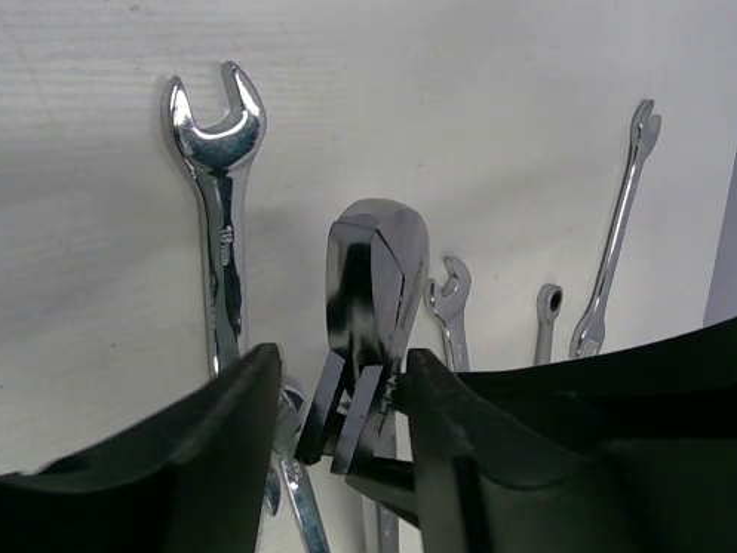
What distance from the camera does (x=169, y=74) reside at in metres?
0.165

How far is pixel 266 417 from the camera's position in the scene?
0.416 ft

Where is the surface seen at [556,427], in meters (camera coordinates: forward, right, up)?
(0.157, 0.051, -0.041)

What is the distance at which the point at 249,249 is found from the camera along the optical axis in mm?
197

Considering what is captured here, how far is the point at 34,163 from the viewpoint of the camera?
0.146m

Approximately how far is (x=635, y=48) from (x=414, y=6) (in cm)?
20.0

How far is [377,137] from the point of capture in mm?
226

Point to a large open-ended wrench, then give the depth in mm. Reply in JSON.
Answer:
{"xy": [220, 209], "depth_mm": 182}

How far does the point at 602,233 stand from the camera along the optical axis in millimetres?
386

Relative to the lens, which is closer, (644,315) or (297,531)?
(297,531)

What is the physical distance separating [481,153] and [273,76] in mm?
120

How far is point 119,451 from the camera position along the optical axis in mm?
79

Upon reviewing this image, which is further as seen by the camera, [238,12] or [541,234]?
[541,234]

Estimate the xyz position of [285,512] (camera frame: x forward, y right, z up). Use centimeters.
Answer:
(23.9, -3.5, -9.9)

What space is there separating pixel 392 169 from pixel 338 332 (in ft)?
0.383

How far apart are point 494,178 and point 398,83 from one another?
8.2 centimetres

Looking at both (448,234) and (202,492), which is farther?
(448,234)

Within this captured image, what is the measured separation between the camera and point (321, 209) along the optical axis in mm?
214
